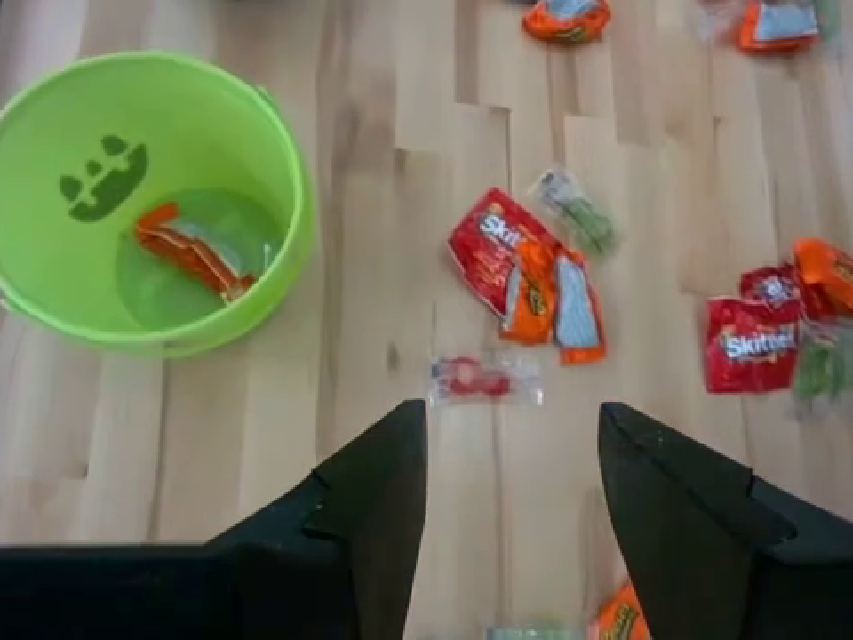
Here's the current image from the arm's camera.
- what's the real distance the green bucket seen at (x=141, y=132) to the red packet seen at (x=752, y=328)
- 42.5 cm
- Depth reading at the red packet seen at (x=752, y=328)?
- 42.4 cm
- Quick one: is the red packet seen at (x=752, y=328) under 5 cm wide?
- no
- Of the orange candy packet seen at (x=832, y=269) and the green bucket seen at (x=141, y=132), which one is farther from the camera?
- the orange candy packet
